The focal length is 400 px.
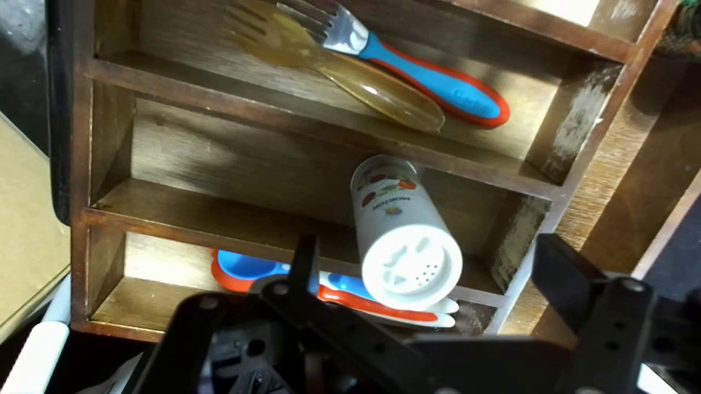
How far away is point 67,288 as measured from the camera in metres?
0.40

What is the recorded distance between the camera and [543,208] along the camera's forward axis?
21.6cm

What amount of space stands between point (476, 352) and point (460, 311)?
191 mm

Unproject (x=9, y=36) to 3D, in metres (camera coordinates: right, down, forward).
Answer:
(-0.695, -0.329, 0.814)

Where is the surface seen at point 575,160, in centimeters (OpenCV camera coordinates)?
(11.0, -1.9, 20.0)

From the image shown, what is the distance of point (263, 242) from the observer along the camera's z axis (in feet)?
0.69

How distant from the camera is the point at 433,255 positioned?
16.1 centimetres

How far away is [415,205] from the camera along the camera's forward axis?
17.0cm

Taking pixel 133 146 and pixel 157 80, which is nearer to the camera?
pixel 157 80

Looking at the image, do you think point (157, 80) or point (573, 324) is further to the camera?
point (157, 80)

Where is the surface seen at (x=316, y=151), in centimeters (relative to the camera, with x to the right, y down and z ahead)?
(-2.1, -2.7, 23.1)

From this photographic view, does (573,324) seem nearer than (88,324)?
Yes

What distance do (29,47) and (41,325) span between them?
730 millimetres

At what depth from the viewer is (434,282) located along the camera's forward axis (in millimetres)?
166

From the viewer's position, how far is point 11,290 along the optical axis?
0.36 meters

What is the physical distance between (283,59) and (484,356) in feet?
0.56

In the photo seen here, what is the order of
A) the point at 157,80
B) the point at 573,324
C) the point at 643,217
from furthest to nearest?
1. the point at 643,217
2. the point at 157,80
3. the point at 573,324

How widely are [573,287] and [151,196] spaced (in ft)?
0.67

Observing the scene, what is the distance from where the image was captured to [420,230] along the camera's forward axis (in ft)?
0.51

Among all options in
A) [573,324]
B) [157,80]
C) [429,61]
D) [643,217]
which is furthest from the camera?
[643,217]

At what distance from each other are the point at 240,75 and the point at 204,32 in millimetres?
26

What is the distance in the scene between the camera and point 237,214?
22.9 cm

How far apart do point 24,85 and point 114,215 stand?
3.009 ft
